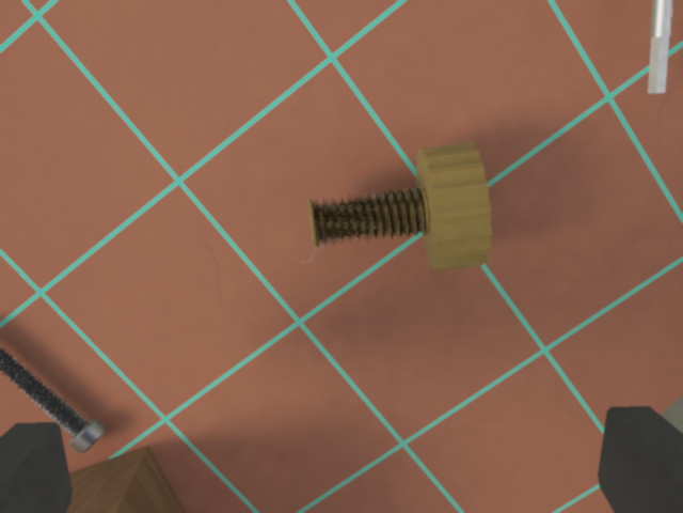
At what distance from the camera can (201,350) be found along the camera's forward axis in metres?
0.137

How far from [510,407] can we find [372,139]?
7.2 cm

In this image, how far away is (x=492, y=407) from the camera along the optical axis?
0.143 m

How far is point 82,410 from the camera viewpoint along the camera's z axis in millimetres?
140

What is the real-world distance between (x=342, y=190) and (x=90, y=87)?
55 millimetres

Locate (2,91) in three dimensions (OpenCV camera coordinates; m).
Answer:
(-0.068, -0.033, 0.119)

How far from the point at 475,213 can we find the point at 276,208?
44 millimetres

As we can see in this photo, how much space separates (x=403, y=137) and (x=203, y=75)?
42mm

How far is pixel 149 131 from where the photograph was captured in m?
0.122

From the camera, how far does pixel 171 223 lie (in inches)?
5.04

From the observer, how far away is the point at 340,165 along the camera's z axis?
0.411ft

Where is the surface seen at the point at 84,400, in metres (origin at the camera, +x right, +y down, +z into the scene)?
(-0.060, 0.034, 0.140)

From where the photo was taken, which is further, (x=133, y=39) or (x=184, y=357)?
(x=184, y=357)

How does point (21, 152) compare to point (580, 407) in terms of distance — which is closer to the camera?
point (21, 152)

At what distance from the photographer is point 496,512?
15.2cm

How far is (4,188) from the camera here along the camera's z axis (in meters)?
0.125

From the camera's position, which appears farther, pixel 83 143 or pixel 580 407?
pixel 580 407
